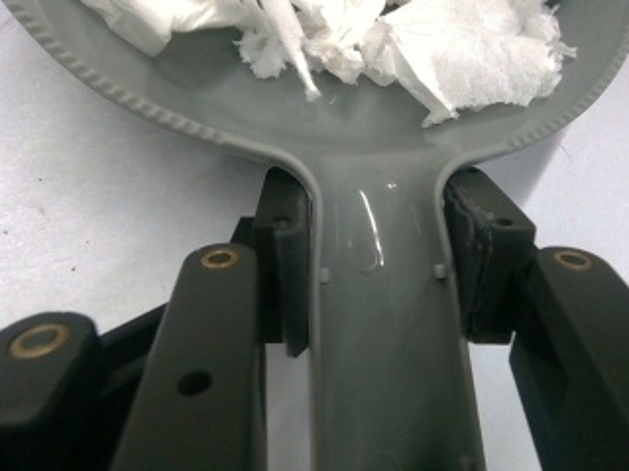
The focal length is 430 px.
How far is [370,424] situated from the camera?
8.2 cm

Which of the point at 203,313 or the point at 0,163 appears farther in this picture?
the point at 0,163

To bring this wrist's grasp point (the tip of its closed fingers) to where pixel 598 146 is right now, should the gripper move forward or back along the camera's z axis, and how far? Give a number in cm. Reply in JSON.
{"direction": "forward", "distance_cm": 2.8}

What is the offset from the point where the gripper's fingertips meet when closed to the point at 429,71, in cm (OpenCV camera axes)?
(1.9, -3.9, 0.5)

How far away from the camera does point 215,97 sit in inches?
4.46

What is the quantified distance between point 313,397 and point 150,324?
3.4cm

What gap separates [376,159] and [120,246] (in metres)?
0.069

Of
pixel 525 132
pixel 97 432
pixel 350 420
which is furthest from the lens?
pixel 525 132

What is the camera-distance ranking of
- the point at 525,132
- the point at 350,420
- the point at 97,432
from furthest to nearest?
the point at 525,132
the point at 350,420
the point at 97,432

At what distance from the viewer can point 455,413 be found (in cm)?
7.9

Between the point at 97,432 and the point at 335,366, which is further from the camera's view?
the point at 335,366

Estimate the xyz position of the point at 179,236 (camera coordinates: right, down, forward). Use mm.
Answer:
(-35, 0, 115)

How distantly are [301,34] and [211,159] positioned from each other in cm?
4.2

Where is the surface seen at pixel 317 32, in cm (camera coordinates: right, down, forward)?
(0.1, -5.7, 11.9)

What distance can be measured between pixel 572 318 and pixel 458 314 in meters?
0.027

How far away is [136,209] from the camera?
0.376 ft

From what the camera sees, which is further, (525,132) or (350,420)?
(525,132)

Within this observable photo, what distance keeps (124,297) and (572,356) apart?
0.099 metres

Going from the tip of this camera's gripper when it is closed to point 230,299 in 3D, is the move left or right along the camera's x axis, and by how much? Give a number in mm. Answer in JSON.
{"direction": "left", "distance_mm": 25}

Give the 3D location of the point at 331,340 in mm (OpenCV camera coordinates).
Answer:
(4, 22, 88)

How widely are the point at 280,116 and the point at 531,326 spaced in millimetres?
80

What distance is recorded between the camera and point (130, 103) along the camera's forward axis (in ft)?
0.301

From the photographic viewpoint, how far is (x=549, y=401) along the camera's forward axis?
6.6 centimetres

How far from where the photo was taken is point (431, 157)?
4.13 inches

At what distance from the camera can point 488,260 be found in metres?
0.079

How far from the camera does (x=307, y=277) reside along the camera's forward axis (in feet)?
0.291

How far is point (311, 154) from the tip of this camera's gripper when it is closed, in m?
0.021
